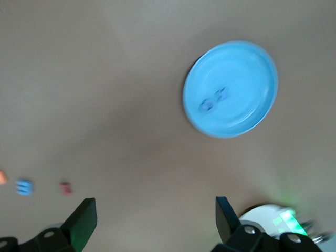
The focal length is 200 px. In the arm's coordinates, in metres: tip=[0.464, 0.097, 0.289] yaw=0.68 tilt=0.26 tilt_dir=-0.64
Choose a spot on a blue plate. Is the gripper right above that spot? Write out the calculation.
Blue plate: at (263, 63)
Going straight down, the gripper lands at: (153, 106)
Offset right in the picture ≈ 0.226 m
Offset up in the picture ≈ 0.086 m
Picture right, in the arm's axes = (cos(yaw), sin(yaw)) = (cos(0.68), sin(0.68)) = (0.778, 0.629)
Picture up, in the arm's axes = (-sin(yaw), cos(yaw)) = (-0.629, 0.778)
Move = offset right · picture right + offset up · picture up = 0.226 · (0.778, 0.629) + 0.086 · (-0.629, 0.778) = (0.122, 0.209) m
Target = tip + move = (0.464, 0.097) + (0.122, 0.209) = (0.586, 0.306) m
Length of the move = √(0.122² + 0.209²) = 0.242 m
Lined up (within 0.02 m)? 0.242 ≥ 0.02, so no
